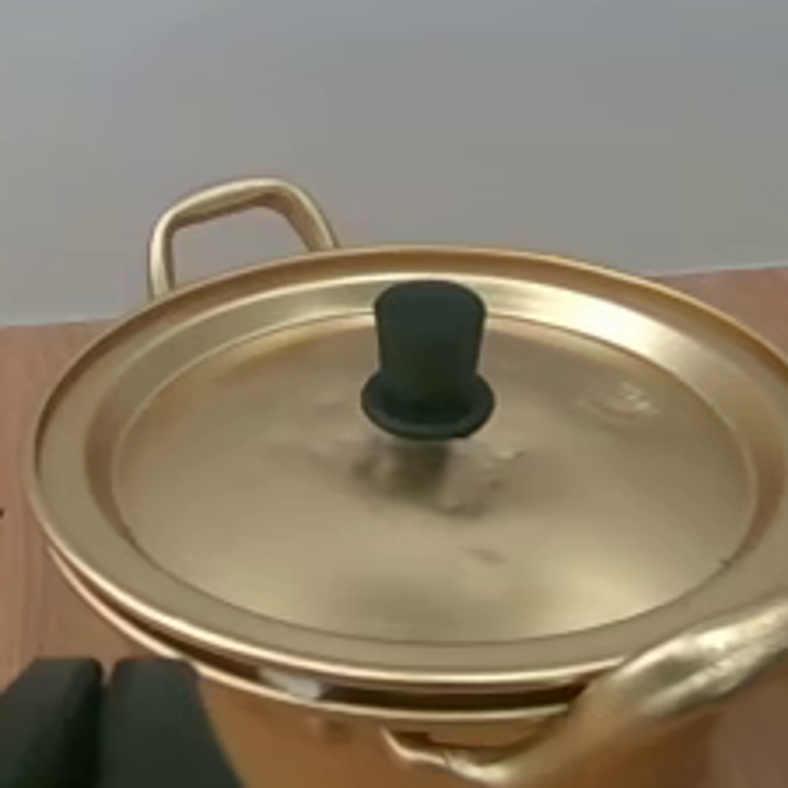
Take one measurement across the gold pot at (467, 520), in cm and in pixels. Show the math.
Actual span ≈ 19.0 cm
Opposite edges: (198, 196), (691, 783)
Span in the image = sqrt((691 - 198)^2 + (783 - 196)^2) = 767 px
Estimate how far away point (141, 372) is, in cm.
32.0
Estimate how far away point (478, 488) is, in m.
0.266
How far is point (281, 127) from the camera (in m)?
0.467
